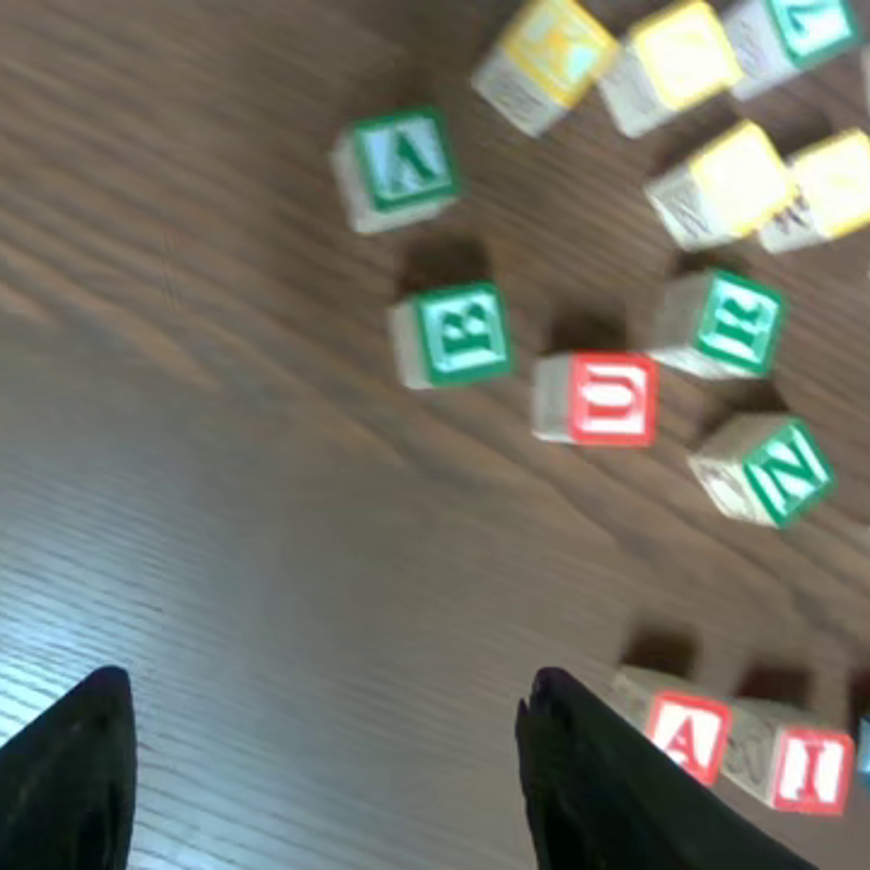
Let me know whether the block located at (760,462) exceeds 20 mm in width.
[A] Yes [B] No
[A]
